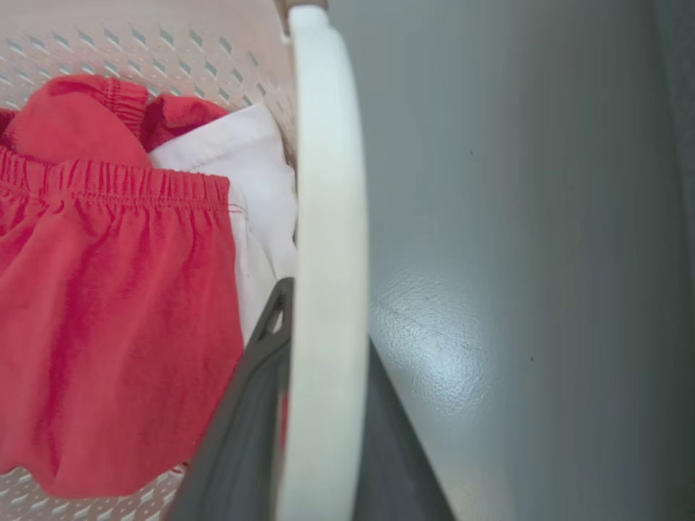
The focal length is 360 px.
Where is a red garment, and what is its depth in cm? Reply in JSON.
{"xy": [61, 348], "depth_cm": 12.8}
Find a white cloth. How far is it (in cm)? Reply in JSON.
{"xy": [232, 149], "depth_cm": 15.8}
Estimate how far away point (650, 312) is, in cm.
16.8
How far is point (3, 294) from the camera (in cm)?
13.3
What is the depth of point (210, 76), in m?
0.157
